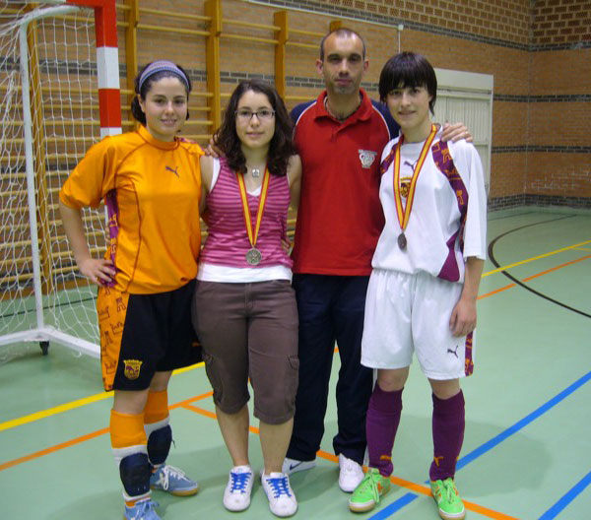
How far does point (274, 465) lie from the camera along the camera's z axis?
8.57 feet

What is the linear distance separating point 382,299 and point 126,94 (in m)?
4.95

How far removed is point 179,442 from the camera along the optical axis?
3225mm

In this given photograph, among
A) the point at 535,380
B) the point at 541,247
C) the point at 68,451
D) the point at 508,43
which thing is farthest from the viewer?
the point at 508,43

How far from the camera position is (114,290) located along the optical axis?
93.0 inches

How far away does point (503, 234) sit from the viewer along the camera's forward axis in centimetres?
971

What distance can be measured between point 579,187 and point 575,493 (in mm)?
11104

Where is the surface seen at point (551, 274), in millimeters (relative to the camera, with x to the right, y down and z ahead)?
(2716, 152, 6996)

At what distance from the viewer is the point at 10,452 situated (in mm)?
3129

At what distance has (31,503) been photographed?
2676 mm

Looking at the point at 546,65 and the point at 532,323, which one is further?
the point at 546,65

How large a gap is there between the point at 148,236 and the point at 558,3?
12589 millimetres

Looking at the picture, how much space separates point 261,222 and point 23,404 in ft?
6.95

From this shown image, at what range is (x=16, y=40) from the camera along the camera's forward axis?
541 cm

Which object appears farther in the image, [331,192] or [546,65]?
[546,65]

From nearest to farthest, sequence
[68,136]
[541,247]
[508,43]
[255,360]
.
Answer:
[255,360]
[68,136]
[541,247]
[508,43]

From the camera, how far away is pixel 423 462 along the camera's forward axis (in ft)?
9.90

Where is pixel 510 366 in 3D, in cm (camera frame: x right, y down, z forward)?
(139, 69, 426)

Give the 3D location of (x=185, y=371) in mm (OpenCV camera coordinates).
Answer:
(-712, 725, 4270)

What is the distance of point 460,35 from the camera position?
36.4ft

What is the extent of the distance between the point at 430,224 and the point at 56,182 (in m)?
4.68

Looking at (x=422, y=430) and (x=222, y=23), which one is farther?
(x=222, y=23)

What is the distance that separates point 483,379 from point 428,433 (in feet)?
2.86
